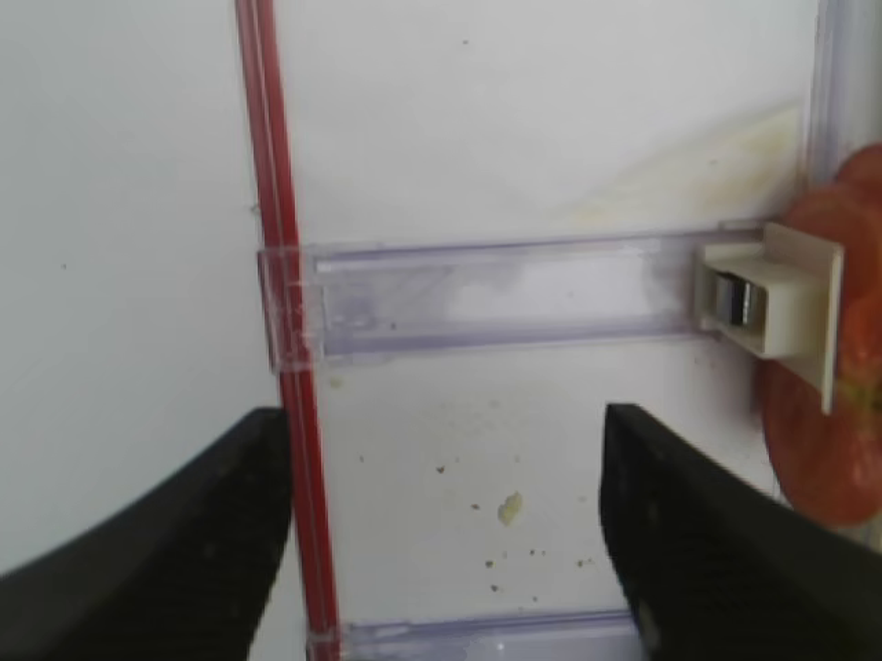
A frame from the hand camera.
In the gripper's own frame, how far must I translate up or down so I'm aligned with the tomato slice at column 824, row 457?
down: 3.6 centimeters
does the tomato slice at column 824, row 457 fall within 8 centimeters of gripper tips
no
